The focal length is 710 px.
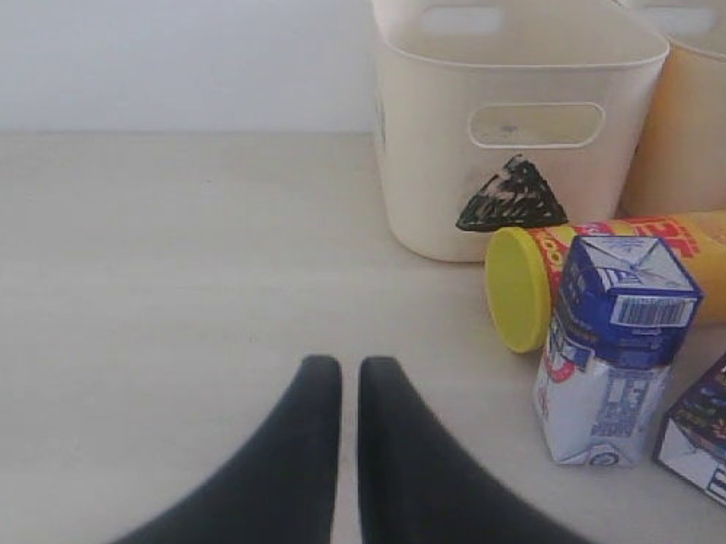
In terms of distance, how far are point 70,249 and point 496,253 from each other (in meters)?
0.302

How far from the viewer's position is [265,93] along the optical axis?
664mm

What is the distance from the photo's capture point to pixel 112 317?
451 mm

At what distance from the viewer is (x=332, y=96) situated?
670mm

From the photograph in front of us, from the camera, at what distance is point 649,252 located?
0.323 m

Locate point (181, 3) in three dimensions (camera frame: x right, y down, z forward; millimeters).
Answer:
(-157, -231, 610)

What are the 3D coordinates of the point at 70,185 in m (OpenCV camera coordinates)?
(-0.242, -0.072, 0.592)

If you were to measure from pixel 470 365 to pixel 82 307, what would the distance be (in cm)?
24.7

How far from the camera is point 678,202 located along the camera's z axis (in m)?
0.500

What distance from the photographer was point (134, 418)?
38.3 centimetres

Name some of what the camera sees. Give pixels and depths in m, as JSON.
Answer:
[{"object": "yellow-orange chip tube", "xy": [712, 252], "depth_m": 0.387}, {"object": "black triangle", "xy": [511, 200], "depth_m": 0.472}]

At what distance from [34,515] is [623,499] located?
0.272 metres

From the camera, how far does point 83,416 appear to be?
38.4cm

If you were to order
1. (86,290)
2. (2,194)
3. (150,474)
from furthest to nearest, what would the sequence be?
(2,194), (86,290), (150,474)

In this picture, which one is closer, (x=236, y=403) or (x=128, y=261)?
(x=236, y=403)

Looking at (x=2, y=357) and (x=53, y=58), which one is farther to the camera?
(x=53, y=58)

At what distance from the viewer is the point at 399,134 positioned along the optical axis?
46.8 centimetres

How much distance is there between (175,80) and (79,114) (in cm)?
9.8
